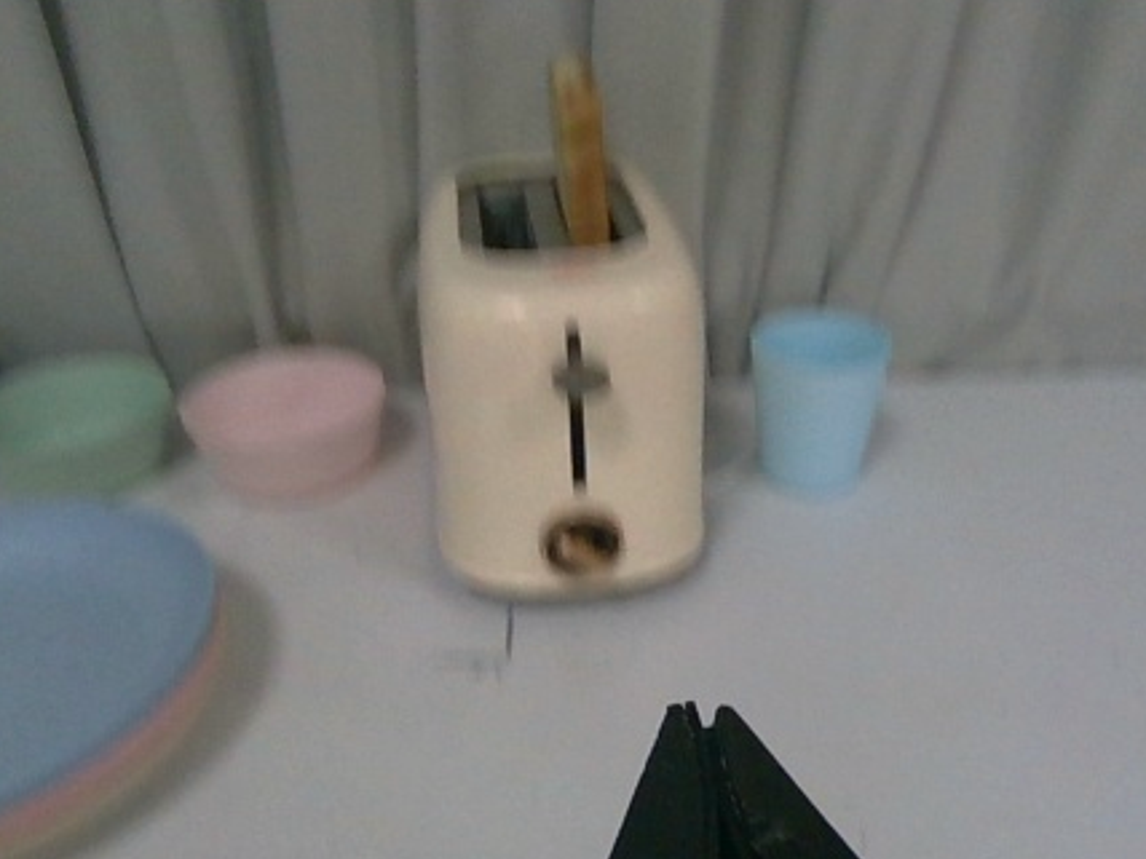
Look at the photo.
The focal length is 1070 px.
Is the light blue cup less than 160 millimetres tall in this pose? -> Yes
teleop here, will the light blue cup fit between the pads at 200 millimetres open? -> Yes
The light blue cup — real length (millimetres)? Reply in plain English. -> In real life, the light blue cup is about 110 millimetres long.
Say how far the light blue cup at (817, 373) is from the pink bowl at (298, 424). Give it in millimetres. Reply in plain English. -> A string stretched from the light blue cup at (817, 373) to the pink bowl at (298, 424) would measure 327 millimetres.
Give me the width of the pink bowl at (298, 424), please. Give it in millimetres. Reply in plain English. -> In reality, the pink bowl at (298, 424) is 114 millimetres wide.
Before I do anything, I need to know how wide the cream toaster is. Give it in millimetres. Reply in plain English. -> The cream toaster has a width of 126 millimetres.
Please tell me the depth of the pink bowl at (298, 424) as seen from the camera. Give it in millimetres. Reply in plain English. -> The pink bowl at (298, 424) is at a depth of 680 millimetres.
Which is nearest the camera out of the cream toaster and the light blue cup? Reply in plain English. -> Out of the cream toaster and the light blue cup, closest to the camera is the cream toaster.
